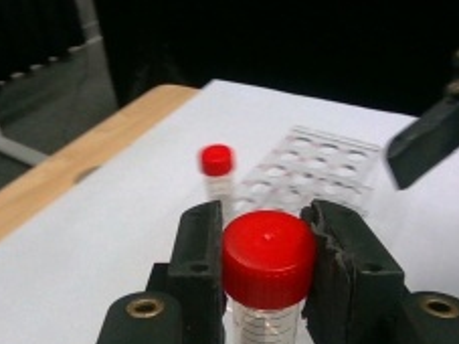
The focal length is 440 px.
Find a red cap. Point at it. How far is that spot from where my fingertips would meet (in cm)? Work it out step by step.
Where the fingertips would meet: at (264, 250), depth ≈ 11.2 cm
Red cap: at (267, 241), depth ≈ 9.1 cm
Forward = object depth - fingertip depth = 9.1 - 11.2 = -2.1 cm
Right of the fingertips ≈ -0.1 cm
Down from the fingertips ≈ -0.3 cm
Straight-line distance = √(forward² + right² + down²) = √((-2.1)² + (-0.1)² + (-0.3)²) = 2.1 cm
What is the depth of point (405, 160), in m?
0.20
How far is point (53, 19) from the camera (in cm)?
225.5
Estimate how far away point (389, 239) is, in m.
0.38
